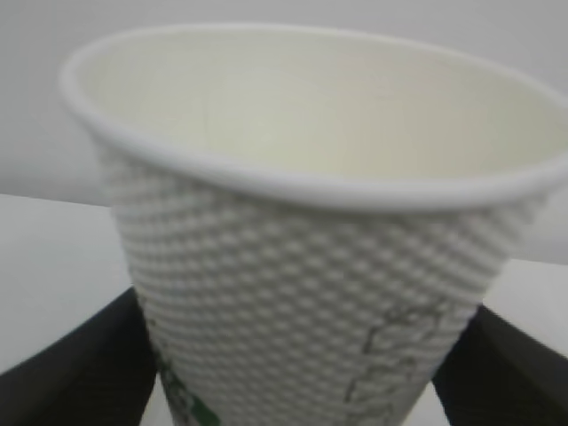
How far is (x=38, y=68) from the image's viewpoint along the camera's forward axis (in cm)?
25.0

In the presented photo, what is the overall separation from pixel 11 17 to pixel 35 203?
0.332 feet

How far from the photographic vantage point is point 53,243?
218mm

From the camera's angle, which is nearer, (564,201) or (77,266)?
(77,266)

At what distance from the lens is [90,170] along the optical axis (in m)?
0.283

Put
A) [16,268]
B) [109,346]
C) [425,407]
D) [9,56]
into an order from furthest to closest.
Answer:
[9,56] → [16,268] → [425,407] → [109,346]

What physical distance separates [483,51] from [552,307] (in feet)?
0.414

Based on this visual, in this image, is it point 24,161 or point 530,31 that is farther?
point 24,161

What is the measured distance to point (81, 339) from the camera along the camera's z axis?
78mm

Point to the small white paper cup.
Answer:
[302,266]

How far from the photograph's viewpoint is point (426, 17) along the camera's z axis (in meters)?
0.214

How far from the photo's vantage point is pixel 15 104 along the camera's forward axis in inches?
10.39

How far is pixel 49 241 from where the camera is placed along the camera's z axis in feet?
0.718

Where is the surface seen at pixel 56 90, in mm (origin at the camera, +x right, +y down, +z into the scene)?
(-132, -63, 256)

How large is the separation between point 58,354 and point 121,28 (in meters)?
0.204

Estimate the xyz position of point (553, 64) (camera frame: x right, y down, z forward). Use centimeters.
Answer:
(13.4, -6.7, 21.9)

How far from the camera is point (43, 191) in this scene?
0.295 m

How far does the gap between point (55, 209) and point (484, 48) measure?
24.1 centimetres
